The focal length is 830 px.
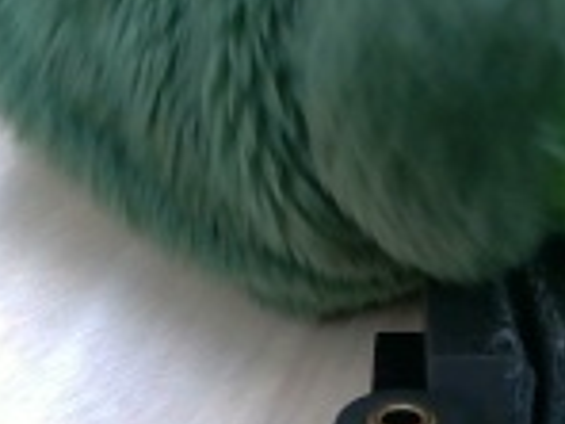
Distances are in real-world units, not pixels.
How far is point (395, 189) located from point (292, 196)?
0.023 metres

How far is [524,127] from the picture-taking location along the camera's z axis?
2.81 inches

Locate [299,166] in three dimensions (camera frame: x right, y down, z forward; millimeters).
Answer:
(2, -5, 94)

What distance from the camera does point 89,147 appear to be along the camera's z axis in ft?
0.302

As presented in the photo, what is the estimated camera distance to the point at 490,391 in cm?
7.3

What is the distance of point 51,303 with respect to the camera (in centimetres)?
11.8

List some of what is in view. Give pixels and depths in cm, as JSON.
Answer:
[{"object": "green plush", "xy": [383, 9], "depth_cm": 6.6}]

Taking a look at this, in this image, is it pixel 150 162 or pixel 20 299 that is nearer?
pixel 150 162

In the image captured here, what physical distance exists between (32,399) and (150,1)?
5.7 cm

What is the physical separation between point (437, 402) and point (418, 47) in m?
0.030

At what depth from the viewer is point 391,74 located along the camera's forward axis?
6.8 centimetres

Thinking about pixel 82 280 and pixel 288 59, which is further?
pixel 82 280

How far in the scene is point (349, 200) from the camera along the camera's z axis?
79mm

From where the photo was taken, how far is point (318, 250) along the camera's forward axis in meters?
0.085

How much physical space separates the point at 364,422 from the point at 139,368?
0.051 m

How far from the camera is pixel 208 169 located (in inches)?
3.34

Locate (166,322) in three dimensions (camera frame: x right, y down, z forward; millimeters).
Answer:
(-15, 15, 116)

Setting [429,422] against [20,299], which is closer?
[429,422]
